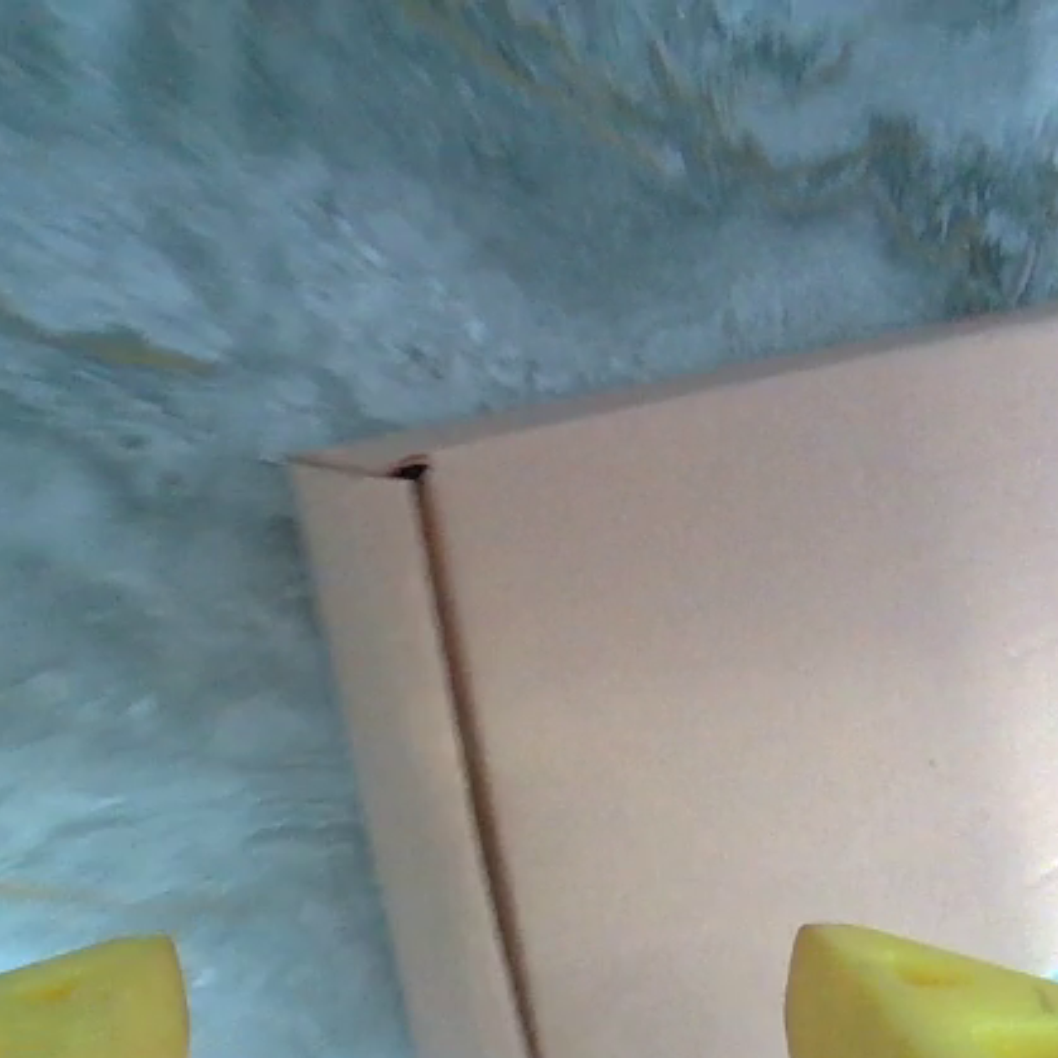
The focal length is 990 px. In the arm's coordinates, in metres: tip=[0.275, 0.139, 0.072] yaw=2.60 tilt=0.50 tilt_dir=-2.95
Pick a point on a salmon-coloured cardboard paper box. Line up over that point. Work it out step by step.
Salmon-coloured cardboard paper box: at (887, 632)
Where the gripper would land: (407, 884)
Gap right in the picture: about 0.064 m
Gap up in the picture: about 0.027 m
Picture right, in the arm's axes = (cos(yaw), sin(yaw)) = (cos(2.60), sin(2.60)) = (-0.857, 0.516)
Picture up, in the arm's axes = (-sin(yaw), cos(yaw)) = (-0.516, -0.857)
Move = gap right * picture right + gap up * picture up = 0.064 * (-0.857, 0.516) + 0.027 * (-0.516, -0.857) = (-0.069, 0.010) m
Target = tip + move = (0.275, 0.139) + (-0.069, 0.010) = (0.206, 0.149) m
Distance to move = sqrt((-0.069)^2 + 0.010^2) = 0.070 m
Already lined up (within 0.02 m)? 0.070 >= 0.02, so no
